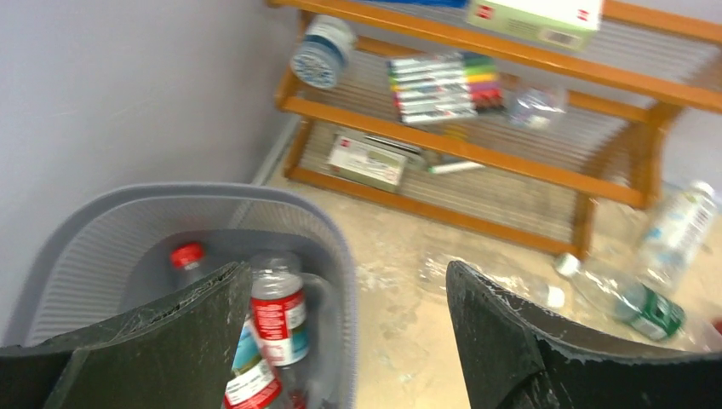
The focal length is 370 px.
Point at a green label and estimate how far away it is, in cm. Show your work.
Pixel: (657, 321)
Opposite edges: (646, 335), (667, 299)
Apparent size = √((667 − 646)² + (335 − 299)²) = 42 px
Real size ≈ 5.9 cm
Distance = focal length × real size ÷ apparent size = 370 × 5.9 ÷ 42 = 52.0 cm
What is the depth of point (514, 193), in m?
0.62
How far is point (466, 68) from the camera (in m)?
0.49
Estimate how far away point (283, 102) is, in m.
0.47
